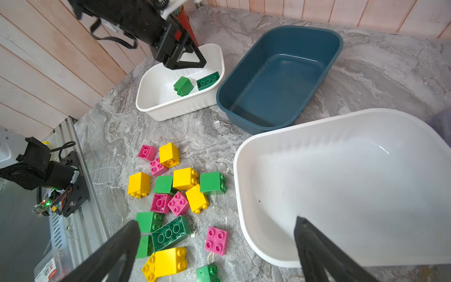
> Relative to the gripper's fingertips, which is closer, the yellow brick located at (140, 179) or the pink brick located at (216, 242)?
The pink brick
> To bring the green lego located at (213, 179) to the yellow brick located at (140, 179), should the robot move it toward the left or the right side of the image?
Left
